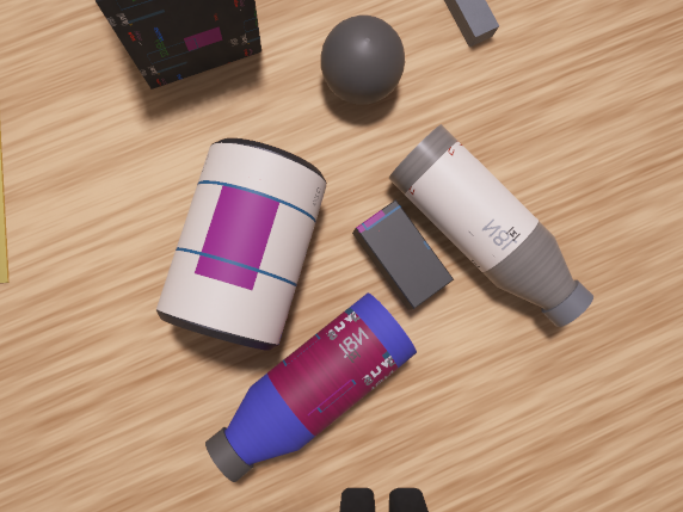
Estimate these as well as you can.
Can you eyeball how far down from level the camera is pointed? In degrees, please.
82°

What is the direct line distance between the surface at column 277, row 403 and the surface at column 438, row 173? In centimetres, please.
17 centimeters

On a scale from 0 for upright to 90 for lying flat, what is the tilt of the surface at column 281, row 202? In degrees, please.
63°

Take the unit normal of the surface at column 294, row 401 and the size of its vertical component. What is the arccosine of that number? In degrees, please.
6°

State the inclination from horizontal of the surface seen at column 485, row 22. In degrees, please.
0°

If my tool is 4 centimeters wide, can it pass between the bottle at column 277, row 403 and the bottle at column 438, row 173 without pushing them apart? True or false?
true

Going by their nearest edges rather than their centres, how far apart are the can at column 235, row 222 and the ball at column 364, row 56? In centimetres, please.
6 centimeters

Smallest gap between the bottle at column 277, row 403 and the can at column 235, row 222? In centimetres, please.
1 centimeter

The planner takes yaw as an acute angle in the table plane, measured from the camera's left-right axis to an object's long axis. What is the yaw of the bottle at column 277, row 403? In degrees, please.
39°

